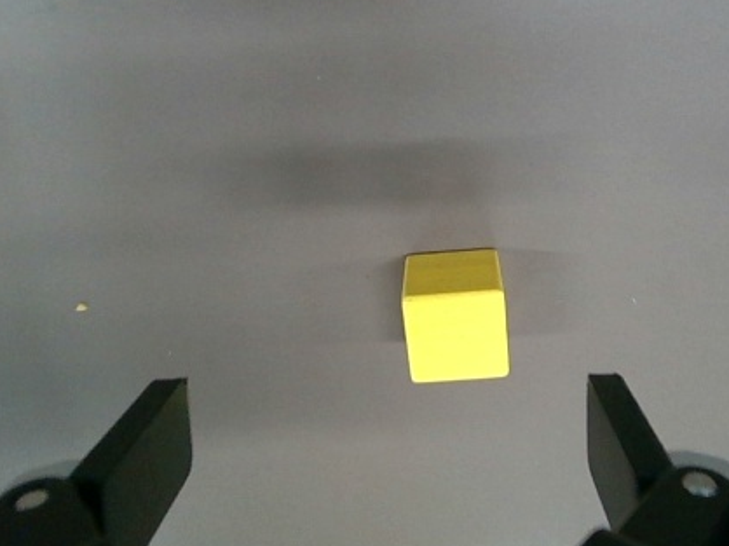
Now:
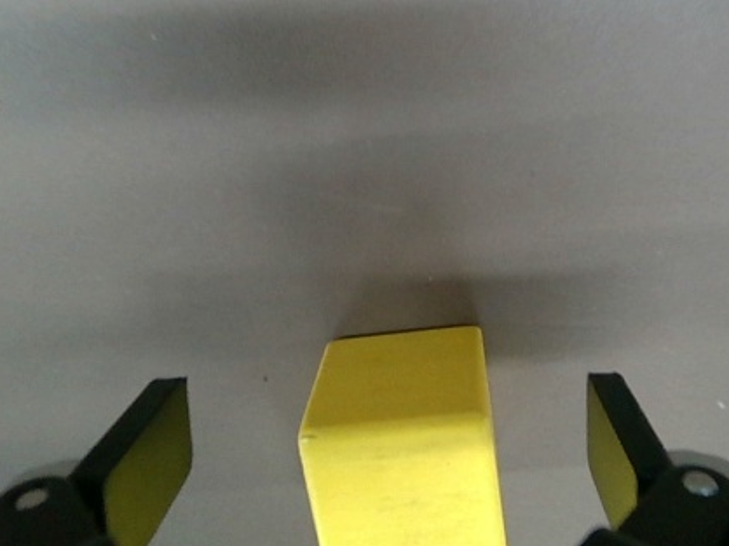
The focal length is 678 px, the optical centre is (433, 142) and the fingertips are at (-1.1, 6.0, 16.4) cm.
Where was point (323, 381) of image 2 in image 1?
[409, 275]
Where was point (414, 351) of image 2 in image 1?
[459, 261]
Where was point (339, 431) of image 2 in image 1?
[424, 297]
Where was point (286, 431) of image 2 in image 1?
[385, 308]
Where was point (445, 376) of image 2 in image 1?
[479, 273]
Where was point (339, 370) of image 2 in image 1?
[417, 270]
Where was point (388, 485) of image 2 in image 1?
[449, 325]
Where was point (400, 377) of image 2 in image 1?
[453, 273]
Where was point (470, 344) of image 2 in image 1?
[491, 258]
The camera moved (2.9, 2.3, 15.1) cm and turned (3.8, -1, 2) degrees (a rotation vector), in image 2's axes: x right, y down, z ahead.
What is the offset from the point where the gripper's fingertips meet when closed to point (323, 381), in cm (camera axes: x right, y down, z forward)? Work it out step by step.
Same point in image 1: (409, 275)
Lens distortion: small
Without the rotation = (409, 275) rotated by (-3.8, 1, -2) degrees = (426, 323)
Shift in x = 426 - 323 = 103 px
Pixels from centre = 426 - 433 = -7 px
Depth = (focal length * move right - pixels from centre * move ahead) / shift = (678 * 2.9 - (-7) * 15.1) / 103 = (1966.2 - (-105.7)) / 103 = 2071.9 / 103 = 20.1 cm
Right of the camera = (x - centre x) * depth / focal length = (323 - 433) * 20.1 / 678 = -3.3 cm
Down from the camera = (y - centre y) * depth / focal length = (381 - 142) * 20.1 / 678 = 7.1 cm
From the fingertips = (right, down, depth) - fingertips = (-3.3, 7.1, 20.1) - (-1.1, 6.0, 16.4) = (-2.2, 1.1, 3.7) cm
If I closed now, would that point be between the fingertips? no
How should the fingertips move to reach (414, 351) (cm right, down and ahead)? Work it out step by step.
Same point in image 1: (459, 261)
Lens distortion: small
Without the rotation = (459, 261) rotated by (-3.8, 1, -2) degrees = (476, 307)
Shift in x = 476 - 414 = 62 px
Pixels from centre = 476 - 433 = 43 px
Depth = (focal length * move right - pixels from centre * move ahead) / shift = (678 * 2.9 - 43 * 15.1) / 62 = (1966.2 - 649.3) / 62 = 1316.9 / 62 = 21.2 cm
Right of the camera = (x - centre x) * depth / focal length = (414 - 433) * 21.2 / 678 = -0.6 cm
Down from the camera = (y - centre y) * depth / focal length = (351 - 142) * 21.2 / 678 = 6.5 cm
From the fingertips = (right, down, depth) - fingertips = (-0.6, 6.5, 21.2) - (-1.1, 6.0, 16.4) = (0.5, 0.5, 4.8) cm
If I closed now, would that point be between the fingertips? no
